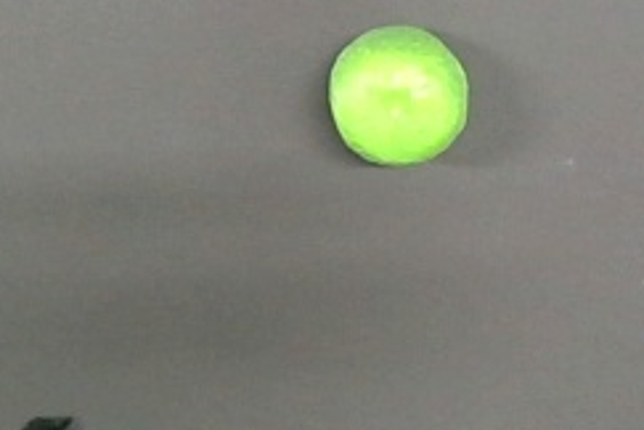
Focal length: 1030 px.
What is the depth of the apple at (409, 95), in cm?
53.3
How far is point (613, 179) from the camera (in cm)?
59.9
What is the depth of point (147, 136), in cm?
60.0
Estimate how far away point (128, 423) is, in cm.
63.4
